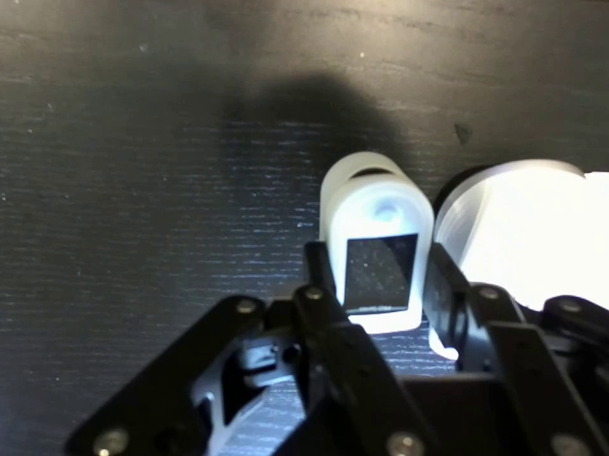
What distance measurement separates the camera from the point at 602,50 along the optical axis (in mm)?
192

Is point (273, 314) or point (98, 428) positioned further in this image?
point (273, 314)

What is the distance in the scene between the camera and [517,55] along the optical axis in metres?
0.190

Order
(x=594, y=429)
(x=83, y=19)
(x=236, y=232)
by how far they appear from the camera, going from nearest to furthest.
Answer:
1. (x=594, y=429)
2. (x=83, y=19)
3. (x=236, y=232)

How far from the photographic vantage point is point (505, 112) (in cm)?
19.7

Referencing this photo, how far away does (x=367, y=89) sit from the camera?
18.9cm

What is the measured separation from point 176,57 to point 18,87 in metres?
0.062

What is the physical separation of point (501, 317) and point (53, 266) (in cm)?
18.1

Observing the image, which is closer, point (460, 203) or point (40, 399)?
point (460, 203)

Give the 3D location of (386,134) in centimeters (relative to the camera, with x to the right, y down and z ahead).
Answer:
(3.4, -3.9, 19.5)

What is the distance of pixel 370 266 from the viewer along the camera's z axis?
0.161 m

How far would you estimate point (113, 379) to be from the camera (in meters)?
0.224

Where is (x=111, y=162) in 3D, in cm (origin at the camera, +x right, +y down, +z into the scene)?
(-7.9, -2.7, 19.0)

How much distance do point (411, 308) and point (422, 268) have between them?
16 millimetres

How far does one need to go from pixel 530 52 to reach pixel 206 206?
5.77 inches

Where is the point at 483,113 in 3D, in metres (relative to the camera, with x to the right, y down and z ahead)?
(0.074, -0.048, 0.196)

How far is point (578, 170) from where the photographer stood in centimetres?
18.9

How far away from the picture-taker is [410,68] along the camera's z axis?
0.616 feet

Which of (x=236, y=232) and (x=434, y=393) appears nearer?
(x=434, y=393)

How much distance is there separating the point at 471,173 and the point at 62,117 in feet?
0.560

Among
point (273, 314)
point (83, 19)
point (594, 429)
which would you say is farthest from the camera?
point (83, 19)

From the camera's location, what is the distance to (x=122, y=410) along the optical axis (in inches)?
3.32
